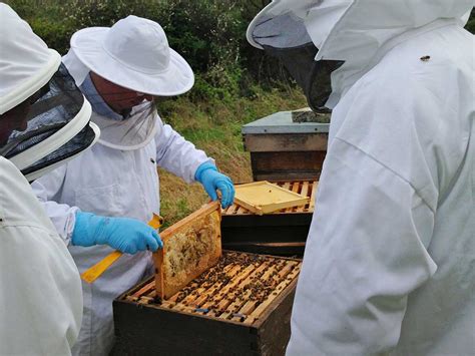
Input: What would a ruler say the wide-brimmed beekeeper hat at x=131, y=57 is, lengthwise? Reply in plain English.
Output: 0.4m or so.
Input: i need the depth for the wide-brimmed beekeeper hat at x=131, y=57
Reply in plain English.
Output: Somewhere near 2.6m.
